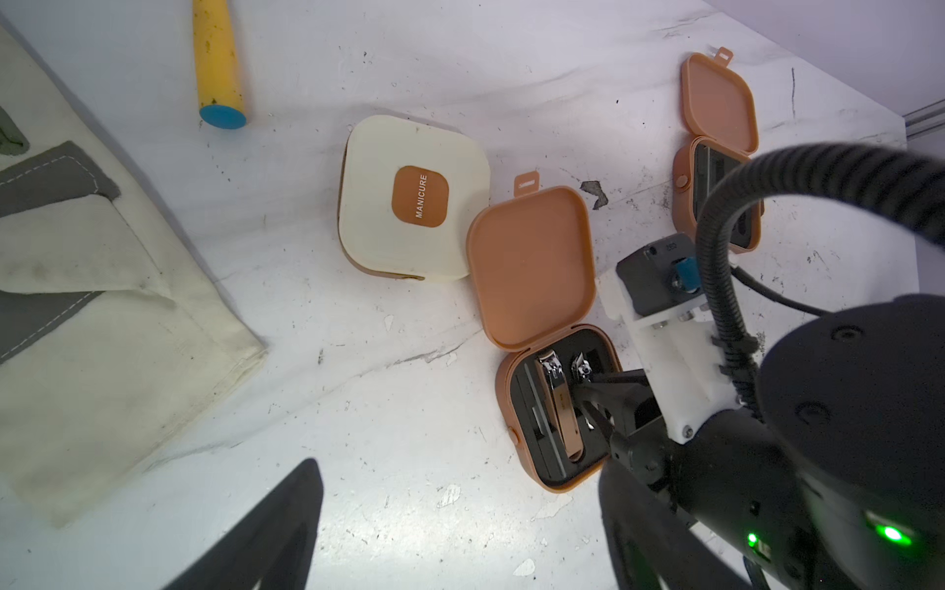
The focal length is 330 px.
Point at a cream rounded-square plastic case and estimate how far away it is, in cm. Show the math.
Location: (415, 175)
Opposite edges: (400, 277), (426, 125)
Apparent size = sqrt((426 - 400)**2 + (277 - 125)**2) = 154 px
Physical size ~ 10.9 cm
Depth = focal length * physical size / apparent size = 330 * 10.9 / 154 = 23.4 cm
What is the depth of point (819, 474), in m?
0.083
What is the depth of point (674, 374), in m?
0.170
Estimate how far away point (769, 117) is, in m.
0.427
